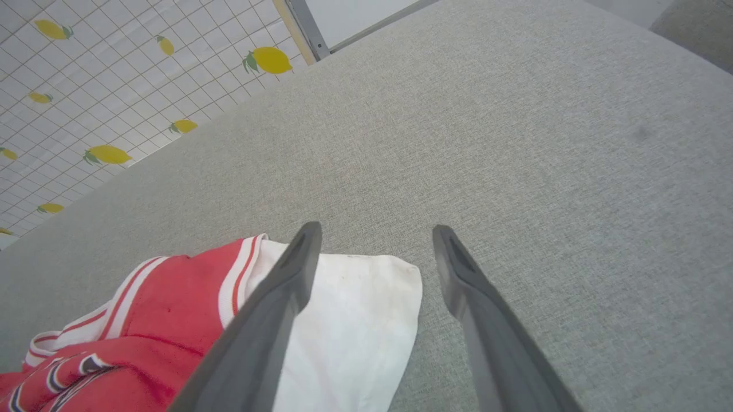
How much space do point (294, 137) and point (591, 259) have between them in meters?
0.247

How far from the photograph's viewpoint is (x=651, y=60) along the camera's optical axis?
0.197 meters

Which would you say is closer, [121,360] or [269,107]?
[121,360]

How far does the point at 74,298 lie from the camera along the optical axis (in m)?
0.257

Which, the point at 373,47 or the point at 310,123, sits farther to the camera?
the point at 373,47

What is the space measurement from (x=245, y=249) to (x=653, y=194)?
0.820 feet

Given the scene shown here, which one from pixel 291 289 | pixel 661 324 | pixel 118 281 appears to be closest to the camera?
pixel 291 289

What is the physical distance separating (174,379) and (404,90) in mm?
266

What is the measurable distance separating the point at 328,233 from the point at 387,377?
97 mm

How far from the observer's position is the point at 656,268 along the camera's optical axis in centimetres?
13.4

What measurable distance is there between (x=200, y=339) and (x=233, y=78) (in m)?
0.817

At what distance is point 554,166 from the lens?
0.179m

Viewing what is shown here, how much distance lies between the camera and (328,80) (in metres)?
0.319

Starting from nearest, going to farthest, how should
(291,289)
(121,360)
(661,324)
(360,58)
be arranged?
(291,289) < (661,324) < (121,360) < (360,58)

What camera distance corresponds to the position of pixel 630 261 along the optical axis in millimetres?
139

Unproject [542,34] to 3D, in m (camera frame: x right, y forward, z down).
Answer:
(0.157, 0.252, -0.154)

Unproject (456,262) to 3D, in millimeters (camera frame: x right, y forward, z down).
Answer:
(28, 90, 19)

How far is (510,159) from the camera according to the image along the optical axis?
19.1cm

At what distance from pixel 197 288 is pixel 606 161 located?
0.266 meters

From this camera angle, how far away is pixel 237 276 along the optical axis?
0.582ft

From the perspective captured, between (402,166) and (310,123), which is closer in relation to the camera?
(402,166)

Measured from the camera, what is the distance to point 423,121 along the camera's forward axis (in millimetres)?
231

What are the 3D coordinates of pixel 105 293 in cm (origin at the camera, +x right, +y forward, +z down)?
(-23.7, 24.5, 8.1)
